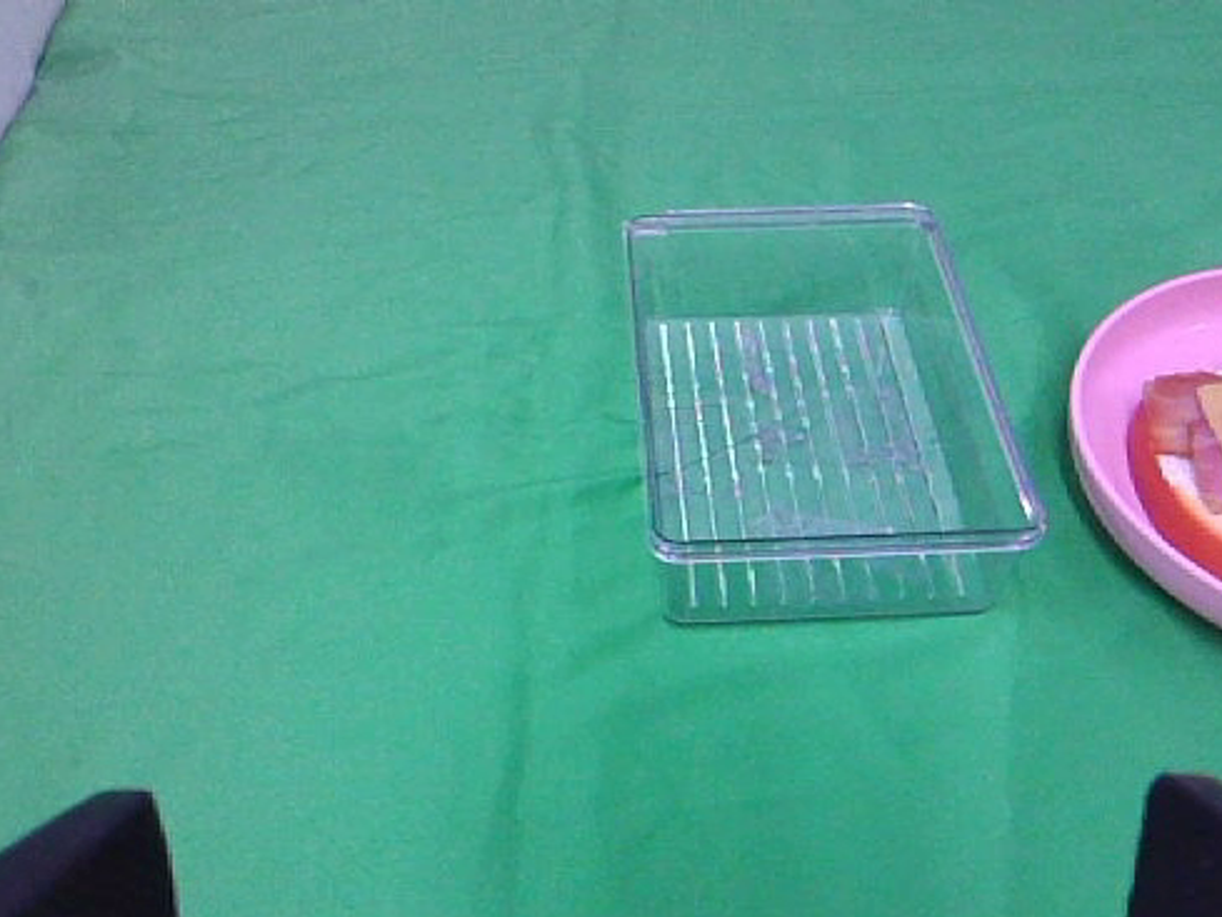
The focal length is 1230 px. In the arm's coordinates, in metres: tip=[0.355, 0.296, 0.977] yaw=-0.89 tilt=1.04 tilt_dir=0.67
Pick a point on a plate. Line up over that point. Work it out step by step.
Plate: at (1123, 510)
Where the gripper would land: below the image
Gap right in the image ≈ 0.181 m
Gap up in the image ≈ 0.236 m
Image right, in the arm's axes = (cos(yaw), sin(yaw)) = (cos(-0.89), sin(-0.89)) = (0.629, -0.777)
Image up, in the arm's axes = (-sin(yaw), cos(yaw)) = (0.777, 0.629)
Move = gap right × image right + gap up × image up = 0.181 × (0.629, -0.777) + 0.236 × (0.777, 0.629) = (0.297, 0.008) m
New position = tip + move = (0.355, 0.296) + (0.297, 0.008) = (0.652, 0.304) m
Distance to move = √(0.297² + 0.008²) = 0.297 m
Already lined up (within 0.02 m)? 0.297 ≥ 0.02, so no
